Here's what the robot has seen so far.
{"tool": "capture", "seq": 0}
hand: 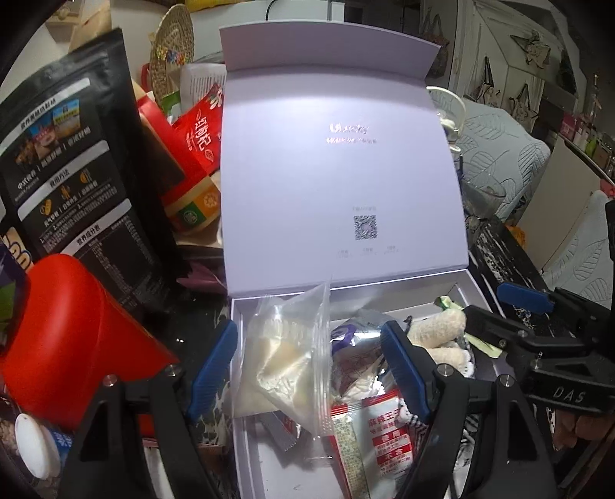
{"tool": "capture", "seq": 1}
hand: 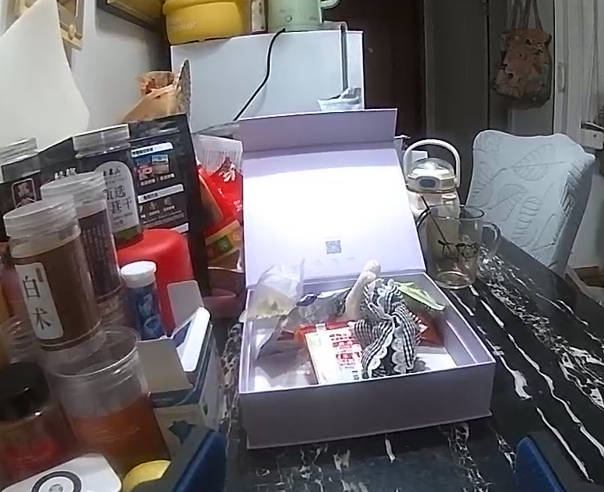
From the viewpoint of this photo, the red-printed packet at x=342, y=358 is 45.9 centimetres away.
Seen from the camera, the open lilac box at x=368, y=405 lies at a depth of 37.8 centimetres.
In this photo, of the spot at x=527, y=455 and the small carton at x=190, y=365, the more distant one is the small carton at x=190, y=365.
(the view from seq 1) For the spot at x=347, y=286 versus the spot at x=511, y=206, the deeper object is the spot at x=511, y=206.
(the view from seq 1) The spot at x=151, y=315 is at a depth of 42.3 centimetres.
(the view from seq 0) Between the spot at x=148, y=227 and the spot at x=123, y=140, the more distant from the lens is the spot at x=148, y=227.
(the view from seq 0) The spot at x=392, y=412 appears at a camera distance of 13.4 centimetres.
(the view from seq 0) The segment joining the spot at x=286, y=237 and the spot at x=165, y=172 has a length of 10.9 centimetres.
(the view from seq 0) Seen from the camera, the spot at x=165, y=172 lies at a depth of 14.7 centimetres.
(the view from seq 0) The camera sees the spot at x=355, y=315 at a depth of 21.6 centimetres.
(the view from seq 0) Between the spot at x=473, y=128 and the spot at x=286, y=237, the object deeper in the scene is the spot at x=473, y=128.
